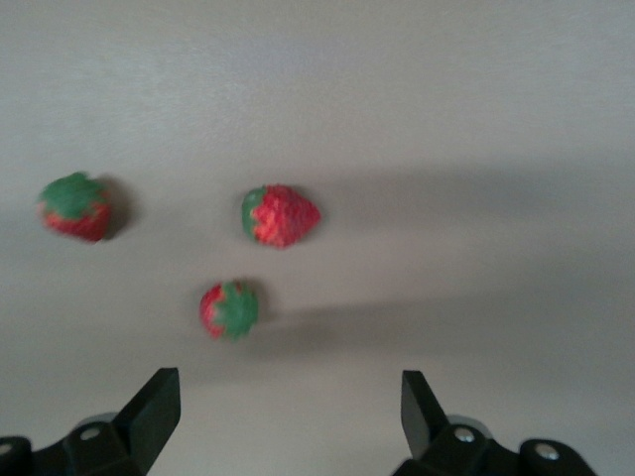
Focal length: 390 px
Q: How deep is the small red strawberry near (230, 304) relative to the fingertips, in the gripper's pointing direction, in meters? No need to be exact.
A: 0.04 meters
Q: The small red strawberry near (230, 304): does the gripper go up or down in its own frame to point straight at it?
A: Up
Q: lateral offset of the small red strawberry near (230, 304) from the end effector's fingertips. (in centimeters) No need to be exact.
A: Left by 4 centimeters
